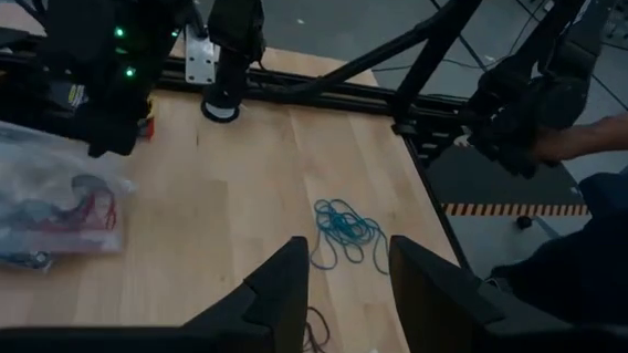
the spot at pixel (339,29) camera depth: 100.2in
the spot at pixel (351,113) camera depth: 30.0in
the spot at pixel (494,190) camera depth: 73.0in
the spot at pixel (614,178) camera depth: 53.4in
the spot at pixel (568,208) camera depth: 77.7in
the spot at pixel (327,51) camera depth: 91.1in
